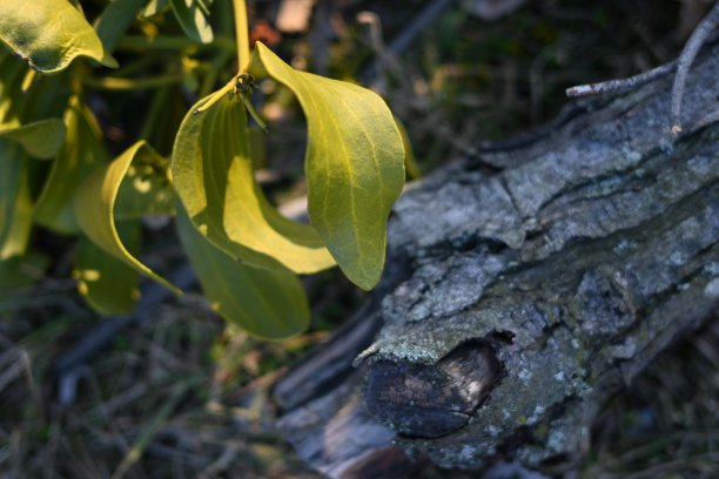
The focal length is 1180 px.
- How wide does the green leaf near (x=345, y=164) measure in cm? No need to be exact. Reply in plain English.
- To fit around the green leaf near (x=345, y=164), the fingers should spread 2 cm.
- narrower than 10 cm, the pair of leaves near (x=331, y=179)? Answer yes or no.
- Yes
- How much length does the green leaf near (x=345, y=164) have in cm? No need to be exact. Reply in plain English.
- The estimate for the length of the green leaf near (x=345, y=164) is 6 cm.
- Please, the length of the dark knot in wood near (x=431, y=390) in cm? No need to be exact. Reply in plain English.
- The overall length of the dark knot in wood near (x=431, y=390) works out to 3 cm.
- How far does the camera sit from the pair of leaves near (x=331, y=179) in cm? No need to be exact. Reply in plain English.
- By my estimate, the pair of leaves near (x=331, y=179) is 25 cm from the camera.
